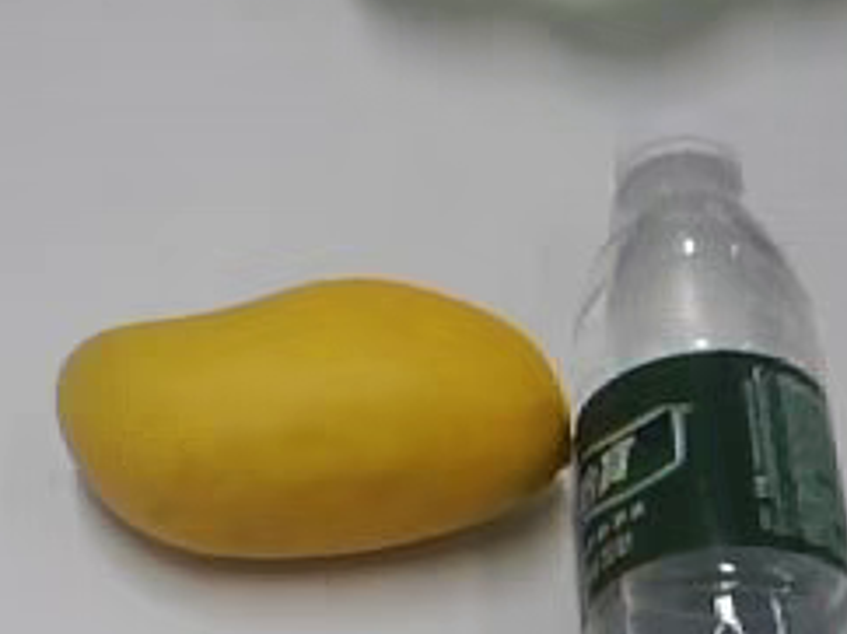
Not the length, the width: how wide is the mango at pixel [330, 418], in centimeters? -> 6.3 cm
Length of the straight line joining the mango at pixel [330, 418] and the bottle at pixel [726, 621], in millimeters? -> 96 mm
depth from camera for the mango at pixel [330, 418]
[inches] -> 15.0 in
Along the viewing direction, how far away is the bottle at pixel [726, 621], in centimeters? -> 35.4 cm
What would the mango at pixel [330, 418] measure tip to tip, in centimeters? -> 11.0 cm
